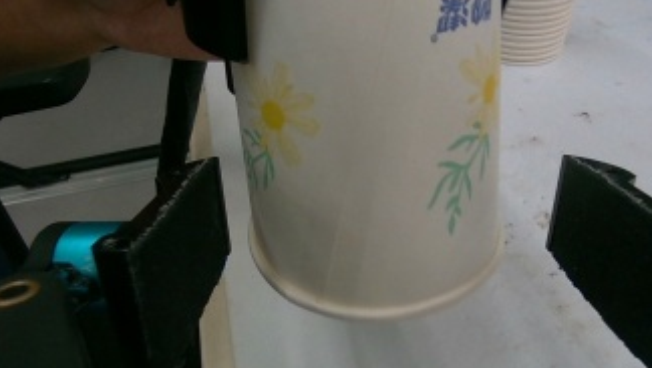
[request] the depth at the surface at [405, 282]? Use centimeters. Use a full sentence.
[reply] The estimated depth of the surface at [405, 282] from the camera is 9.2 cm.
[request] the depth at the surface at [3, 230]? Use centimeters. Use a full sentence.
[reply] The estimated depth of the surface at [3, 230] from the camera is 42.1 cm.
[request] the depth at the surface at [258, 198]? Use centimeters. Use a full sentence.
[reply] The estimated depth of the surface at [258, 198] from the camera is 10.2 cm.
